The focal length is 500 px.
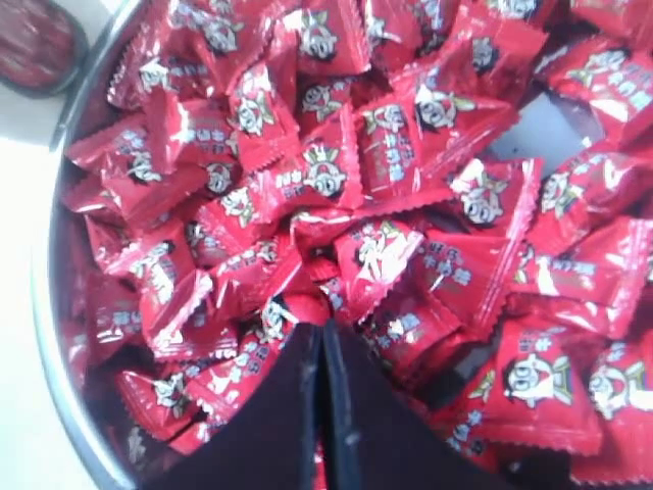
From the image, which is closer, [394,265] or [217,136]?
[394,265]

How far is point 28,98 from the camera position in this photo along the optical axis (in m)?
0.195

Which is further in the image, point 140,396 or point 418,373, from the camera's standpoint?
point 140,396

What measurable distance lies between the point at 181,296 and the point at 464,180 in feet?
0.305

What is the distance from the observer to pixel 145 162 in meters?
0.177

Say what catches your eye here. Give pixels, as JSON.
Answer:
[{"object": "red candy", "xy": [323, 305]}]

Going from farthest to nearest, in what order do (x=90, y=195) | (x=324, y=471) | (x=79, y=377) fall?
1. (x=90, y=195)
2. (x=79, y=377)
3. (x=324, y=471)

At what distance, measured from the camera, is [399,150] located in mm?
151

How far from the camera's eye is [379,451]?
6.7 centimetres

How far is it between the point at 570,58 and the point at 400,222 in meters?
0.074

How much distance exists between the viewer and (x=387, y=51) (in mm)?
161

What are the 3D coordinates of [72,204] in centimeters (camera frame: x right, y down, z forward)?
(-9.1, -0.7, 18.3)

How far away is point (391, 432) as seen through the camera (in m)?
0.072

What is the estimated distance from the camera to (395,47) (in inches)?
6.27

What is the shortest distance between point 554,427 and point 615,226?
2.07 inches

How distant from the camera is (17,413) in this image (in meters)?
0.209

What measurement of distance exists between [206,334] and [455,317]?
77 millimetres

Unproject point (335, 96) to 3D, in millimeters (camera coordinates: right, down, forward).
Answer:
(4, -44, 174)
